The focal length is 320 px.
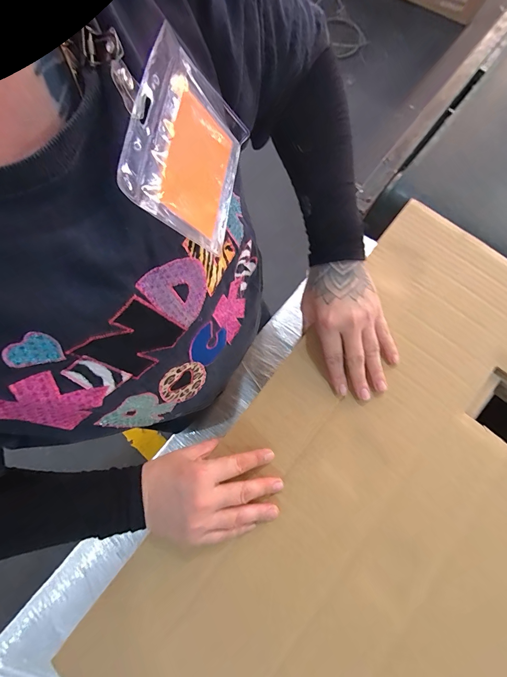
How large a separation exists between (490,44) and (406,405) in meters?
1.094

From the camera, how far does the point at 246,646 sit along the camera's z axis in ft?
1.103

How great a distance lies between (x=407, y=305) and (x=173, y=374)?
0.953 feet

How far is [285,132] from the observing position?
1.215 ft

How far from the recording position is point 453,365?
38.0 centimetres

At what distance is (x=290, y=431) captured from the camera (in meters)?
0.377

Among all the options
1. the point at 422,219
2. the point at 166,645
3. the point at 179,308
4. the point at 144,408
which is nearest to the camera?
the point at 179,308

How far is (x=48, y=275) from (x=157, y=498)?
23.8cm

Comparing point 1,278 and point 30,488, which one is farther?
point 30,488

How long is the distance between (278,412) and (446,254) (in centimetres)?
29.0

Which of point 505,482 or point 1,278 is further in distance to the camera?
point 505,482

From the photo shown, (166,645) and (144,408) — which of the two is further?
(166,645)

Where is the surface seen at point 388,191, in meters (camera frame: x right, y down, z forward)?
(0.336, -0.365, 0.799)

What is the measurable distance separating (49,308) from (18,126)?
8.9 cm

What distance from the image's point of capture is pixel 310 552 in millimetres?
350

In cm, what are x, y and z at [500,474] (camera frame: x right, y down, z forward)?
(27.9, 15.3, 36.2)

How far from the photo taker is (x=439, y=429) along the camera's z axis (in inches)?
14.53

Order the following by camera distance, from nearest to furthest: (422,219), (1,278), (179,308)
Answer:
(1,278) < (179,308) < (422,219)

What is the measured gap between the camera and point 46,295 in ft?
0.583

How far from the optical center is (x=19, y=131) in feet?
0.510

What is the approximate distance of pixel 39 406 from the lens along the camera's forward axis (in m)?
0.220

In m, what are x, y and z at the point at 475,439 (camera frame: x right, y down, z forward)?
(0.255, 0.116, 0.368)

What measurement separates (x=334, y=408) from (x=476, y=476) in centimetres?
17.4
